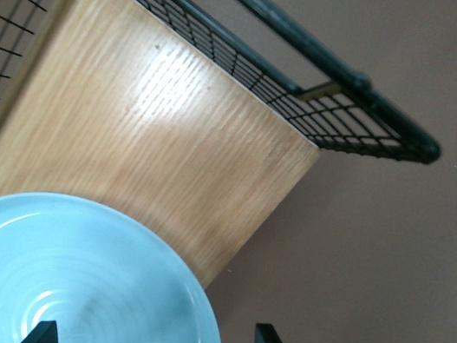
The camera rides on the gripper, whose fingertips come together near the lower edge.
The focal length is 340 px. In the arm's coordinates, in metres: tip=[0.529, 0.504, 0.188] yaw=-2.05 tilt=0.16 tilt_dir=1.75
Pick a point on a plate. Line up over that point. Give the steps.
Plate: pixel (22, 260)
Spot straight below the gripper: (169, 301)
Offset right in the image ~ -0.086 m
Offset up in the image ~ 0.025 m
Image right, in the arm's axes = (cos(yaw), sin(yaw)) = (cos(-2.05), sin(-2.05)) = (-0.461, -0.887)
Image up, in the arm's axes = (-sin(yaw), cos(yaw)) = (0.887, -0.461)
Move = offset right * image right + offset up * image up = -0.086 * (-0.461, -0.887) + 0.025 * (0.887, -0.461) = (0.062, 0.065) m
Goal = tip + move = (0.529, 0.504) + (0.062, 0.065) = (0.591, 0.569) m
Distance to move = sqrt(0.062**2 + 0.065**2) = 0.090 m
Lined up already (within 0.02 m)? 0.090 >= 0.02, so no
